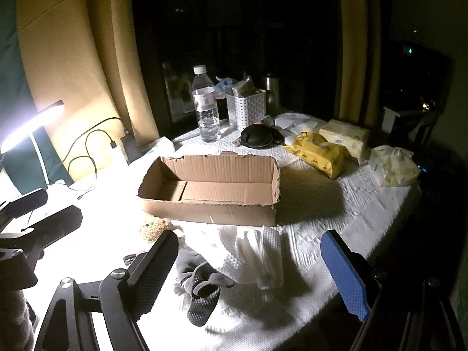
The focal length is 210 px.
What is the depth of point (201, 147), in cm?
58.3
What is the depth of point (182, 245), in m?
0.30
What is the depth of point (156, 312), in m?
0.24
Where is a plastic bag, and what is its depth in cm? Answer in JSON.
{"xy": [394, 168], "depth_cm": 40.5}
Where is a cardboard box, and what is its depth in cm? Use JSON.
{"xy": [228, 187], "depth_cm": 44.3}
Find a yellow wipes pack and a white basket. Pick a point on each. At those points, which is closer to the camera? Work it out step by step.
Yellow wipes pack: pixel (325, 156), depth ≈ 44.4 cm
White basket: pixel (247, 110), depth ≈ 59.6 cm
Comparison: 44.4 < 59.6
Closer to the camera: yellow wipes pack
